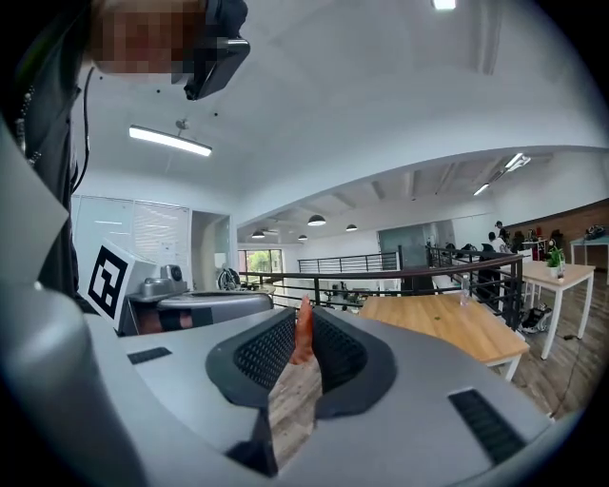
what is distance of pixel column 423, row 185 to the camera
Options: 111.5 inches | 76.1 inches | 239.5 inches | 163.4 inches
163.4 inches
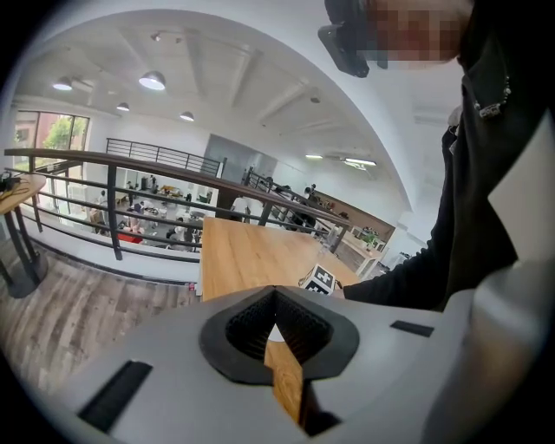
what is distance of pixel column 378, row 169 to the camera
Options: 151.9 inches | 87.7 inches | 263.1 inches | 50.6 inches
151.9 inches
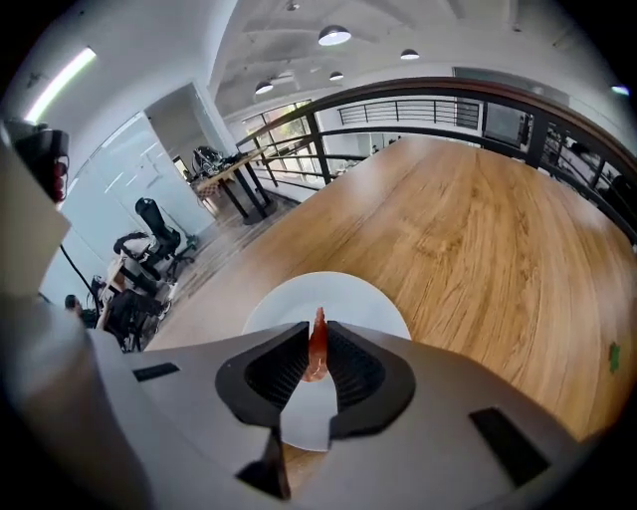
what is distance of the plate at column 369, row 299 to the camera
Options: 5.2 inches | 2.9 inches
5.2 inches
